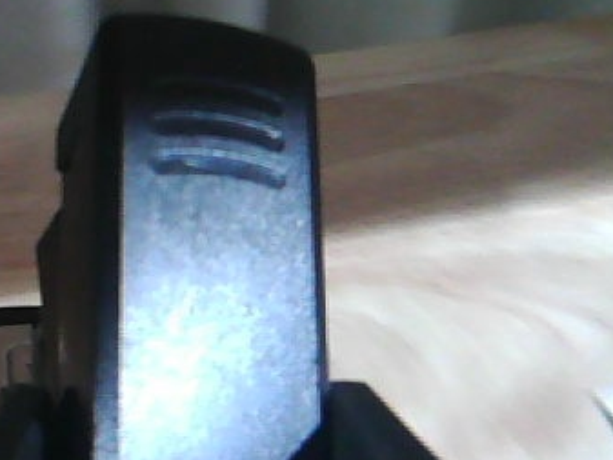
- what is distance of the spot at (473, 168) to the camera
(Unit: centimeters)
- 32.0 cm
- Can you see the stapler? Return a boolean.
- true
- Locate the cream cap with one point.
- no cream cap in this image
